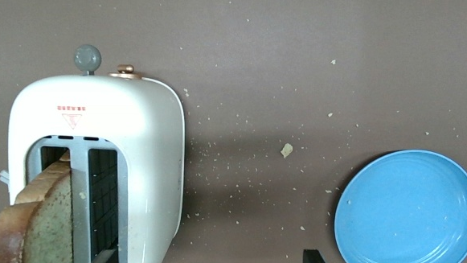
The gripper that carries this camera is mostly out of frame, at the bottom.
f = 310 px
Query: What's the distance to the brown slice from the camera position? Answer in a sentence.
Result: The camera is separated from the brown slice by 21.4 centimetres.
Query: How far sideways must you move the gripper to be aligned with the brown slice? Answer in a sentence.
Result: Seen from the wrist camera, the brown slice is offset from the fingertips by 12.9 centimetres left.
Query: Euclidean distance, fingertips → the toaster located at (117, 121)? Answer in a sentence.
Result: The separation between the fingertips and the toaster measures 14.8 centimetres.
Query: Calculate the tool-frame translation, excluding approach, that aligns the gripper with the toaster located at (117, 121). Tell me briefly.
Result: Go 8.5 centimetres left and 6.8 centimetres up.
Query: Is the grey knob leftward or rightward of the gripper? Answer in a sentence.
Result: Relative to the end effector, the grey knob falls on the left.
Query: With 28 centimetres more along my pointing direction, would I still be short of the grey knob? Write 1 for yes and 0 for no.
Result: 0
